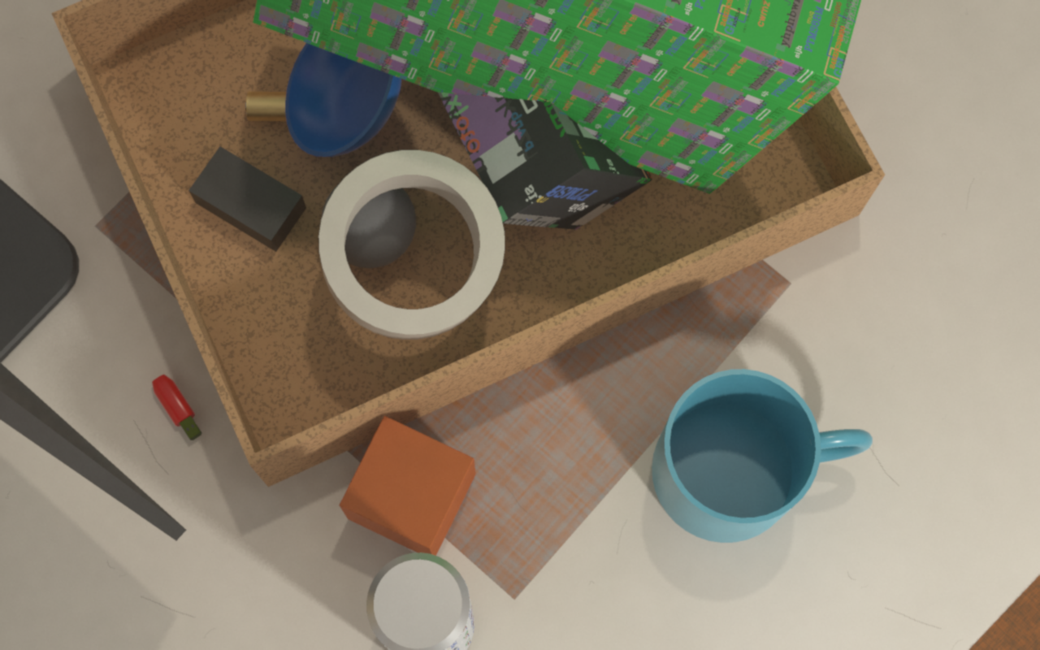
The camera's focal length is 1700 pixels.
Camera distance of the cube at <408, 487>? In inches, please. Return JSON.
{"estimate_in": 37.7}
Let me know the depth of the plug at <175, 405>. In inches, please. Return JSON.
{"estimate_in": 40.0}
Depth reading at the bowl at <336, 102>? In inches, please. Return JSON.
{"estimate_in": 41.3}
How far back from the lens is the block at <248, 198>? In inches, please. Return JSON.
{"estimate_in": 40.6}
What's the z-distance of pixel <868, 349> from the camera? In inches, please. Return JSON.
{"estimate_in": 40.9}
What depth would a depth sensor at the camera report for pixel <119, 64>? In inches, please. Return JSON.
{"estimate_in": 42.4}
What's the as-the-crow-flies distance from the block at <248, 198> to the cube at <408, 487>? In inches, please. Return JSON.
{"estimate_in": 8.3}
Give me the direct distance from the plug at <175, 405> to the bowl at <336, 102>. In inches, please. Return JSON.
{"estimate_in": 8.3}
